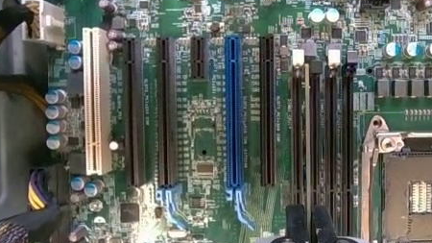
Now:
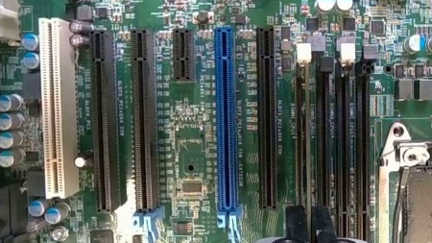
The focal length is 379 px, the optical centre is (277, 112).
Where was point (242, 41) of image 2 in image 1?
[247, 47]
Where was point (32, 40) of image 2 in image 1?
[75, 46]
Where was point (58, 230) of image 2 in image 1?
[94, 202]
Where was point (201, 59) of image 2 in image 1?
[213, 61]
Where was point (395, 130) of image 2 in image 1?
[374, 122]
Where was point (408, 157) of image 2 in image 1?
[385, 145]
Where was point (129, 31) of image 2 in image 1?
[154, 38]
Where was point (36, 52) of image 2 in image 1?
[80, 55]
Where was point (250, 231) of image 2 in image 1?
[252, 206]
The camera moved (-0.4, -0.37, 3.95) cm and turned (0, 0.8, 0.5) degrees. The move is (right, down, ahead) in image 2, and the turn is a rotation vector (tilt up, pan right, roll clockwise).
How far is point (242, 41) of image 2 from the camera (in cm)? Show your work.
In image 1: (247, 47)
Lens distortion: small
Corrected for the turn = (247, 47) rotated by (0, -0.8, -0.5) degrees = (241, 47)
Parallax in y = 47 − 41 = 6 px, too small to triangulate
Estimated depth ≈ 19.5 cm
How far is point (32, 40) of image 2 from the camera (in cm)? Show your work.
In image 1: (75, 46)
Lens distortion: small
Corrected for the turn = (75, 46) rotated by (0, -0.8, -0.5) degrees = (68, 47)
Parallax in x = 68 − 32 = 36 px
Pixels from centre = 68 − 277 = -209 px
Depth = (focal length × move right − pixels from centre × move ahead) / parallax = (379 × (-0.4) − (-209) × 3.95) / 36 = (-151.6 − (-825.55)) / 36 = 673.95 / 36 = 18.7 cm
